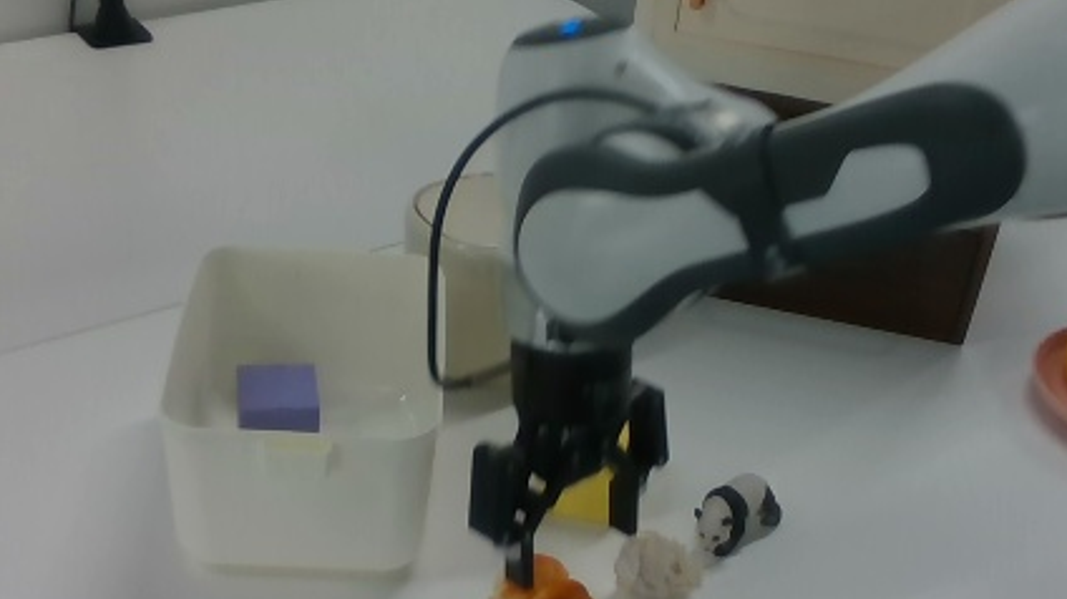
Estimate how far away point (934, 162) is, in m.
0.638
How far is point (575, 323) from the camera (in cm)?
75.0
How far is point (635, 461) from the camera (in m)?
0.978
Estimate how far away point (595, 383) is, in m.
0.900
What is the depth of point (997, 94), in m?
0.631
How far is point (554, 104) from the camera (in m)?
0.819
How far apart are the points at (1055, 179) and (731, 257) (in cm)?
14.3
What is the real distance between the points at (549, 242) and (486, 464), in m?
0.220
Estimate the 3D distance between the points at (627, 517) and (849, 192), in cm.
40.1
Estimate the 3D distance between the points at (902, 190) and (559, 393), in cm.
30.4
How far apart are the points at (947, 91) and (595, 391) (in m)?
0.327
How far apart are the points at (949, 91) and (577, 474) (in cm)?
39.6
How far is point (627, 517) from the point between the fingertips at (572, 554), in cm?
4.6
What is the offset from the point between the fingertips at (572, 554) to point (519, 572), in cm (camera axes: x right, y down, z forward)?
-3.4, 0.5, -4.0
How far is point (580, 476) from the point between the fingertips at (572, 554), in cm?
6.6
